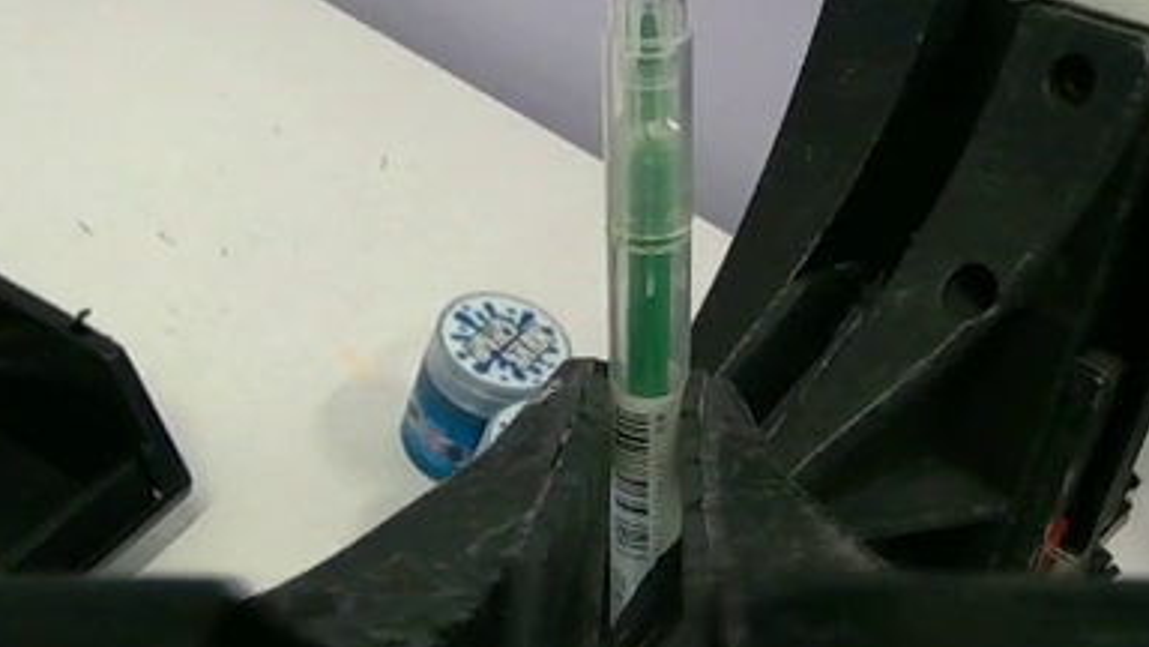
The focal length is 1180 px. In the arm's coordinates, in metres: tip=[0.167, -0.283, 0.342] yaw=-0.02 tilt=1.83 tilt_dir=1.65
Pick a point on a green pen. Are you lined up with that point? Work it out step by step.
Green pen: pixel (647, 37)
Where the gripper would land, going straight down: (643, 402)
Offset right in the image ≈ -0.017 m
Offset up in the image ≈ 0.001 m
Image right, in the arm's axes = (cos(yaw), sin(yaw)) = (cos(-0.02), sin(-0.02)) = (1.000, -0.020)
Image up, in the arm's axes = (-sin(yaw), cos(yaw)) = (0.020, 1.000)
Move = offset right * image right + offset up * image up = -0.017 * (1.000, -0.020) + 0.001 * (0.020, 1.000) = (-0.017, 0.001) m
Goal = tip + move = (0.167, -0.283) + (-0.017, 0.001) = (0.150, -0.282) m
Length of the move = sqrt((-0.017)^2 + 0.001^2) = 0.017 m
Lined up (within 0.02 m)? 0.017 < 0.02, so yes
